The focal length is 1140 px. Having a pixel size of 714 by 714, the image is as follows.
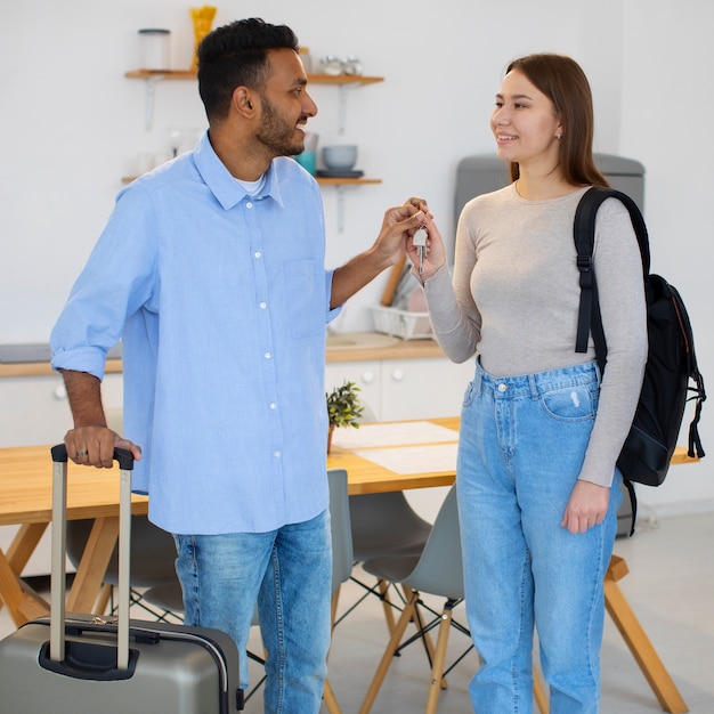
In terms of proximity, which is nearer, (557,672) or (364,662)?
(557,672)

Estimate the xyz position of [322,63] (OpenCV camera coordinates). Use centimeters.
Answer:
(-15, -124, 485)

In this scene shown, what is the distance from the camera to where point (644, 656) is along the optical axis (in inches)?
129

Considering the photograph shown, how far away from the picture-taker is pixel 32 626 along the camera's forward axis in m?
1.97

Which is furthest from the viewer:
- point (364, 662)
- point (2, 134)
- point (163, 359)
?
point (2, 134)

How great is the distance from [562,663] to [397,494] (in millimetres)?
1288

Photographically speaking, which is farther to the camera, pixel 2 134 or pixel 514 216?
pixel 2 134

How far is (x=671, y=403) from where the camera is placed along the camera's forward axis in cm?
229

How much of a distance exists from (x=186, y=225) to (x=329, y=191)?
309 centimetres

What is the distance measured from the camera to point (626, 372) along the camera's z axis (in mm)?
2195

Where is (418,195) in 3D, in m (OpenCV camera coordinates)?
(0.28, -0.74, 5.23)

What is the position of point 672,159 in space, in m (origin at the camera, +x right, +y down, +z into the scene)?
(1.44, -0.90, 5.22)

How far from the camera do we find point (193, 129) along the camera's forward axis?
15.6 ft

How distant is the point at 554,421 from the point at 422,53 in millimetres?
3270

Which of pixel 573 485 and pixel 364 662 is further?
pixel 364 662

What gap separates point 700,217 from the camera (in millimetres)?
5301

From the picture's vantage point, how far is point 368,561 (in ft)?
10.4

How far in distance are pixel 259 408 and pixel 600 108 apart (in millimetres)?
3604

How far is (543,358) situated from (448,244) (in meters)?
3.07

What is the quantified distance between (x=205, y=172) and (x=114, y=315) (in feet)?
1.02

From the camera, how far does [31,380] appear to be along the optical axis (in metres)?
4.13

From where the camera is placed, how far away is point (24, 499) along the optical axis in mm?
2637

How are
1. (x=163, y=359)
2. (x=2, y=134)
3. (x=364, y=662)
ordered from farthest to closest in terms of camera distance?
(x=2, y=134)
(x=364, y=662)
(x=163, y=359)
